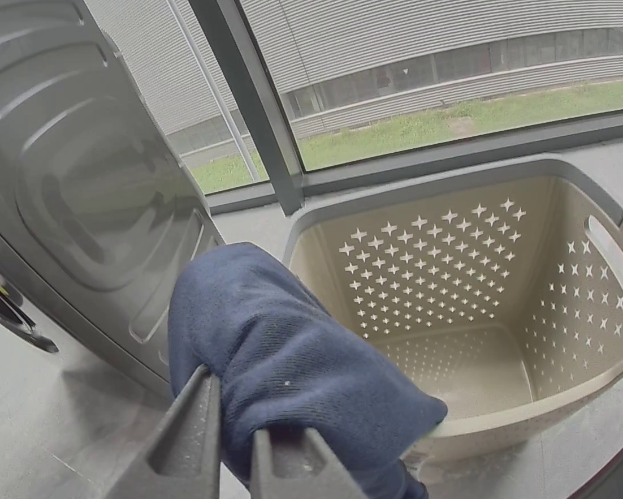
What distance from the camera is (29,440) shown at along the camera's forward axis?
515 millimetres

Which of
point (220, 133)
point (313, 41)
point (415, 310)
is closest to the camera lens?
point (415, 310)

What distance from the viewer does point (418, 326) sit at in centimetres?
56.9

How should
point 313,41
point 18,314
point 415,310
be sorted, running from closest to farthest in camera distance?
point 18,314 → point 415,310 → point 313,41

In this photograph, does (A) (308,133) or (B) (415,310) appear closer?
(B) (415,310)

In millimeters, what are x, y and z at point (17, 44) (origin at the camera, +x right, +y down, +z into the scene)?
(-356, -258, 189)

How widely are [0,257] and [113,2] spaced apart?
869mm

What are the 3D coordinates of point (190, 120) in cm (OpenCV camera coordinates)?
(-39.2, -43.7, 86.9)

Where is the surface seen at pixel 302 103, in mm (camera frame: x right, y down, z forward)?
(-11, -444, 846)

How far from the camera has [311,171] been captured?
1.008m

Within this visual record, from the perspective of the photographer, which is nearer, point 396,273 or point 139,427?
point 396,273

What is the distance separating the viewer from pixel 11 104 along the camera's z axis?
0.648ft

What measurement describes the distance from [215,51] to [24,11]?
456 millimetres

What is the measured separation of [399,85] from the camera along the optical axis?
0.798 meters

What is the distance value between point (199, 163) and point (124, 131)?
63.9 cm

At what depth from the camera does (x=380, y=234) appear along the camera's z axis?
40.1 centimetres

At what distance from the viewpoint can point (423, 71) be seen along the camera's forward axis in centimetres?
76.2

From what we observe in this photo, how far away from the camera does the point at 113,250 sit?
36.2 cm

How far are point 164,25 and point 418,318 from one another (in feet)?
3.221

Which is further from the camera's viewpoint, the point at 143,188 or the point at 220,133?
the point at 220,133

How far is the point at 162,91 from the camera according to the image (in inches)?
31.12

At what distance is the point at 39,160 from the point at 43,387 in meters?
0.859

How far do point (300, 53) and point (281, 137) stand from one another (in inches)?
9.94
